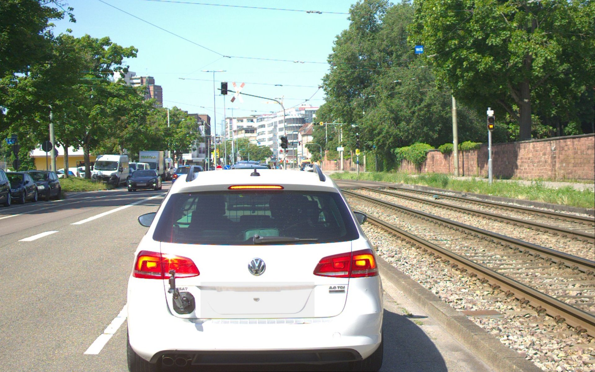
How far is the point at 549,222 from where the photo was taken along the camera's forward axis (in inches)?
965

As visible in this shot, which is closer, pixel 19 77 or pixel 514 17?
pixel 19 77

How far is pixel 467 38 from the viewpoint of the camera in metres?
55.0

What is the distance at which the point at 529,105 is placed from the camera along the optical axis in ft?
192

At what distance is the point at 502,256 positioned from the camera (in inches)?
657

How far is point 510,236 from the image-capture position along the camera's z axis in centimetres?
2040

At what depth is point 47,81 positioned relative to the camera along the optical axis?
55838 mm

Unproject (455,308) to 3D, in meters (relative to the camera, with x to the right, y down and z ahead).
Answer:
(1.51, 1.18, 10.01)

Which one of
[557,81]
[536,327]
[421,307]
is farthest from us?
[557,81]

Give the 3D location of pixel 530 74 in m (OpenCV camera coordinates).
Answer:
(12.76, -5.80, 57.70)

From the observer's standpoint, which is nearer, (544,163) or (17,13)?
(17,13)

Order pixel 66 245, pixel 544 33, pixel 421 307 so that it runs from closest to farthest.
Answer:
pixel 421 307
pixel 66 245
pixel 544 33

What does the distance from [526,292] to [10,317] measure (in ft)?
17.8

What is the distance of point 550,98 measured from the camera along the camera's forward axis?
58645 millimetres

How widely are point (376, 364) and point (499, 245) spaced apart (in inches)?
500

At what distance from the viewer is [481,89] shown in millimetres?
55638

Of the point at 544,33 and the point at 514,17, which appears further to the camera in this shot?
the point at 514,17

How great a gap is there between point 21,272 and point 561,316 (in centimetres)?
771

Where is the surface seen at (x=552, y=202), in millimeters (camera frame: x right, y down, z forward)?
(7214, 571, 29771)

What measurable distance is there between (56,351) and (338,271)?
321 centimetres

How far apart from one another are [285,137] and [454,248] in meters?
46.6

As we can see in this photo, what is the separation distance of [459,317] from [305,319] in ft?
11.8

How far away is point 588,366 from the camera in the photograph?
25.3 feet
